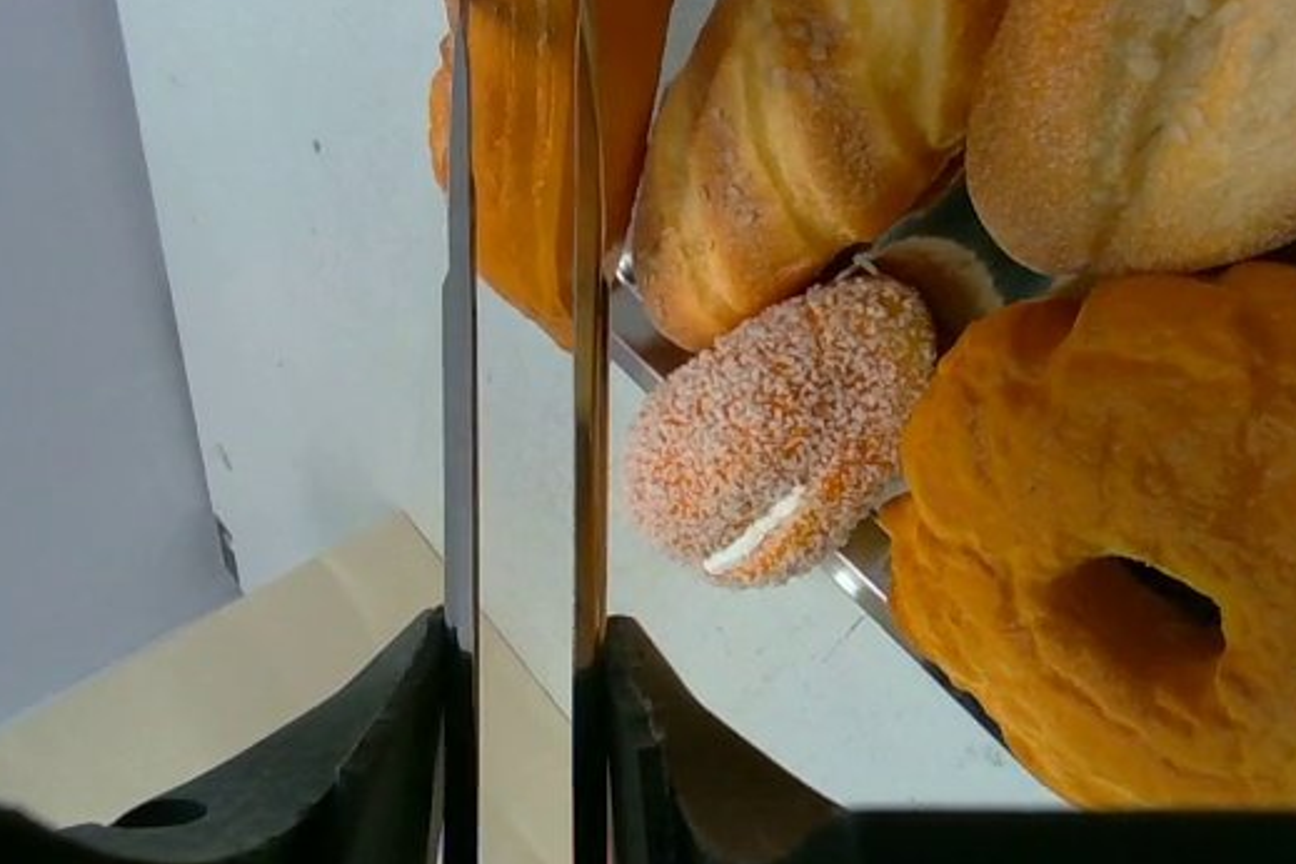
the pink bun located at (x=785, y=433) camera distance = 9.1 inches.
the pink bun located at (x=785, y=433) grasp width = 2.2 inches.
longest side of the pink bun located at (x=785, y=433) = 3.5 inches.
